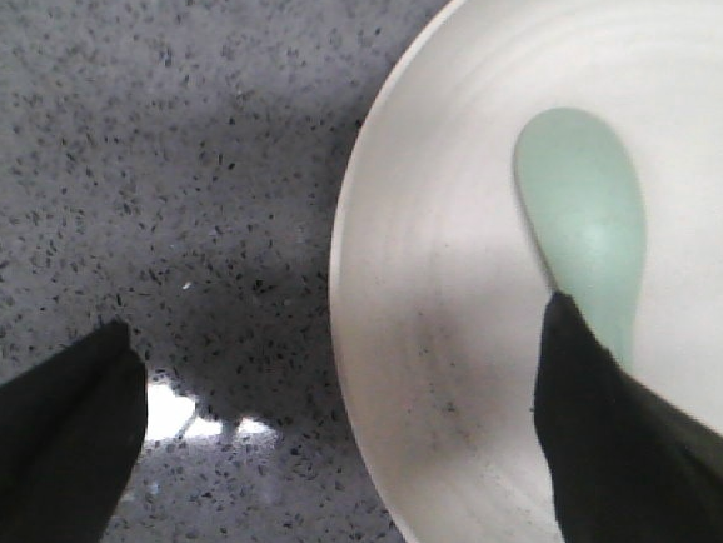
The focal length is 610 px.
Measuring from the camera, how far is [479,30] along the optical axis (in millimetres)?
181

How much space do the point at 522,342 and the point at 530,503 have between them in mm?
48

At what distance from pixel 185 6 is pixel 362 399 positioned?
136 millimetres

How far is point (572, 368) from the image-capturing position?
99mm

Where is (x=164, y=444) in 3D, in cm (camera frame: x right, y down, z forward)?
(-5.9, 5.2, 18.8)

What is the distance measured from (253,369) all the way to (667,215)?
5.51 inches

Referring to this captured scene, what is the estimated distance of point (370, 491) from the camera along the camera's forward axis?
0.19 meters

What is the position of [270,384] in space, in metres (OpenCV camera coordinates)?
(-0.028, 0.035, 0.190)

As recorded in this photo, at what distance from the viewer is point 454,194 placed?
0.635 ft

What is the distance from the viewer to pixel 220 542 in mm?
187

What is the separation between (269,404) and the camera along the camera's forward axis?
0.623 ft

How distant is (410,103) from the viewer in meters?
0.18

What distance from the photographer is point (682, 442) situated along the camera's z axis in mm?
77

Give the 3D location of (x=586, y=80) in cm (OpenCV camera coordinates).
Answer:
(7.2, -6.1, 19.6)

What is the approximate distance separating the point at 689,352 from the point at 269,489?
137 mm

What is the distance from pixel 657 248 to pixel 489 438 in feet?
0.26

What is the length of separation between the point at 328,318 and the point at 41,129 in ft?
0.35

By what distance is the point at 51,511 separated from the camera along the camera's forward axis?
0.08m
